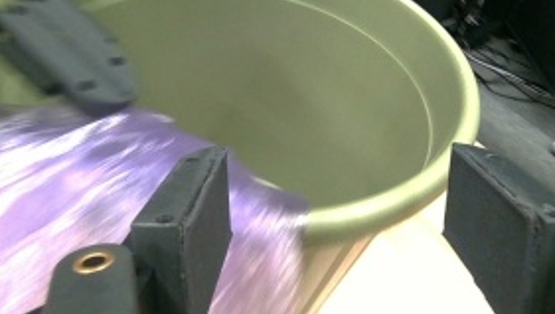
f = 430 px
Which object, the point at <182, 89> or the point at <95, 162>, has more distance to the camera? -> The point at <182, 89>.
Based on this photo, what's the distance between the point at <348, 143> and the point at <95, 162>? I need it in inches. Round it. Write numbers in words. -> Seven inches.
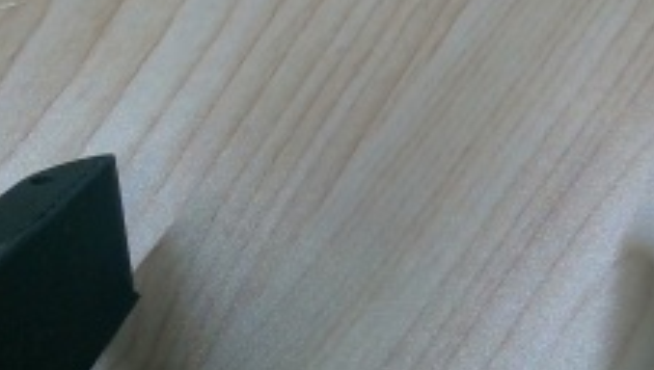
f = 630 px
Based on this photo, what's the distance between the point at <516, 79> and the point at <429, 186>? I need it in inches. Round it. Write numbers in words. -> One inch.
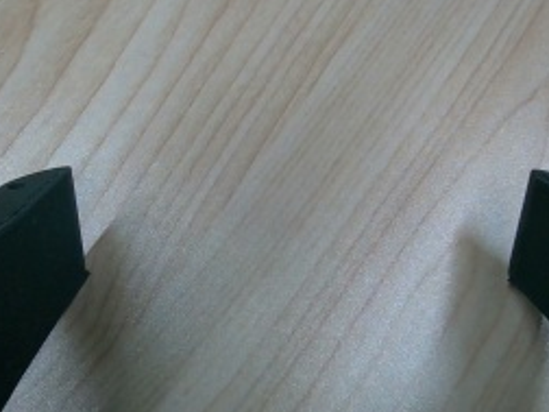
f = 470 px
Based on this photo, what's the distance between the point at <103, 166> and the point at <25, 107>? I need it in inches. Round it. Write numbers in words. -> One inch.
